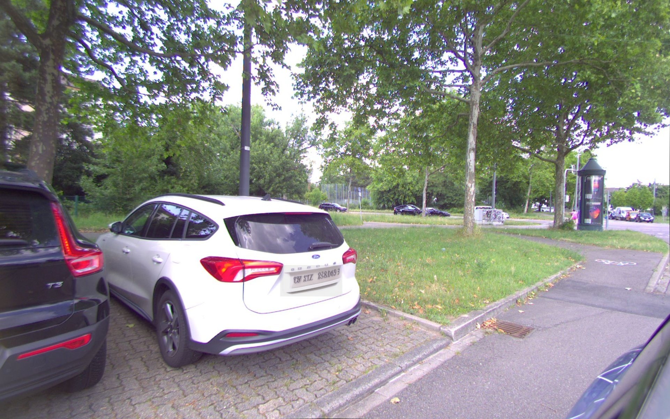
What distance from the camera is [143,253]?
3.66 metres

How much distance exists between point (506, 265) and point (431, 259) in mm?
1556

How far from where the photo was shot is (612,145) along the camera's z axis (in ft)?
75.0

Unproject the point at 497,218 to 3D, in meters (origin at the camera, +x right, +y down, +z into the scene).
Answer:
(15.34, 1.10, 31.80)

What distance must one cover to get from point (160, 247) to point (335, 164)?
38640mm

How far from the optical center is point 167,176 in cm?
2155

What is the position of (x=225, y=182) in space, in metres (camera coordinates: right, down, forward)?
(-7.37, -1.53, 24.25)

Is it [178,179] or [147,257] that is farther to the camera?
[178,179]

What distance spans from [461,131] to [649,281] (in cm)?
1119

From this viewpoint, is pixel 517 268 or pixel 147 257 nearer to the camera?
pixel 147 257

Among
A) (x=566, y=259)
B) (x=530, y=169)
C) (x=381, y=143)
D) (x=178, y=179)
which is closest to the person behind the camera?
(x=566, y=259)

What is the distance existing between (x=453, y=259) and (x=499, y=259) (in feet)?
4.06

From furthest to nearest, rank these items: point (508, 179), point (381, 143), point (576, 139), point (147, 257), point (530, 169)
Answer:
point (508, 179)
point (530, 169)
point (381, 143)
point (576, 139)
point (147, 257)

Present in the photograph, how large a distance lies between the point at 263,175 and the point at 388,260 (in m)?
18.3

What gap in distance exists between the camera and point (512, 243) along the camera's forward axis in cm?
1119

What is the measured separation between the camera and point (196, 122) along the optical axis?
38.6 ft

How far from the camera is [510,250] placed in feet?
32.1

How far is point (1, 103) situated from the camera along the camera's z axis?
17.4m

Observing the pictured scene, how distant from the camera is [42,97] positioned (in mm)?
7143

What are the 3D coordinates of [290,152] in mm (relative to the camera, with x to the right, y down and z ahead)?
(-3194, -4114, 27704)

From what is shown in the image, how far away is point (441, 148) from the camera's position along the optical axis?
33574 millimetres

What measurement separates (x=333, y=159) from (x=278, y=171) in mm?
16479
